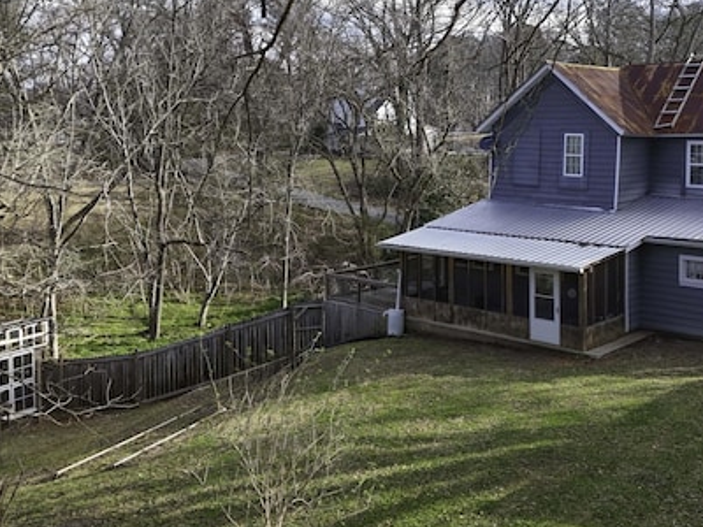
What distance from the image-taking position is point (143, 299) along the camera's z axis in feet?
93.3

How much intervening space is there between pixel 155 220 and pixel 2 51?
17365 mm

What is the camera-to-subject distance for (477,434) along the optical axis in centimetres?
1409

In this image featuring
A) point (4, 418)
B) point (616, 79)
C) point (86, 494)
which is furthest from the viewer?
point (616, 79)

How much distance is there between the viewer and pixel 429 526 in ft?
36.1

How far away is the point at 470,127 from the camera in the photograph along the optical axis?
40.8 m

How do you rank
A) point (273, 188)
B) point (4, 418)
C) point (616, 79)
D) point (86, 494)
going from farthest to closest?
point (273, 188) > point (616, 79) > point (4, 418) > point (86, 494)

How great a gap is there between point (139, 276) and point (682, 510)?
652 inches

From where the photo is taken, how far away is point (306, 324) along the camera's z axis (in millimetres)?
23678

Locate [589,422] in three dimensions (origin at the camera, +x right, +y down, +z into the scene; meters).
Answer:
(3.99, 2.67, 14.31)

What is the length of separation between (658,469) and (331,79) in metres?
20.8

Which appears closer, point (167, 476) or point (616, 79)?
point (167, 476)

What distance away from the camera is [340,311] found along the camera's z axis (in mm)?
23702

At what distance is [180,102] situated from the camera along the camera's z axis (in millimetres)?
24036

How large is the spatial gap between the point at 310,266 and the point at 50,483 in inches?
737

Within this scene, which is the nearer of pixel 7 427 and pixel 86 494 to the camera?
pixel 86 494

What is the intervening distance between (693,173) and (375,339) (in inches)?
361

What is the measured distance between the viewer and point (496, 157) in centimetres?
2397

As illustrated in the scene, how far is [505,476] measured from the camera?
40.4 ft

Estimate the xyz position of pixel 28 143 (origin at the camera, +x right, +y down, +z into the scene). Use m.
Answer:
(-7.64, -2.86, 21.40)

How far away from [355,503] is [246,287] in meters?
20.0

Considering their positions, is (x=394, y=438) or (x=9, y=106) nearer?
(x=394, y=438)

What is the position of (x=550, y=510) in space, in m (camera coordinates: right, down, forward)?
(2.60, 3.22, 11.17)
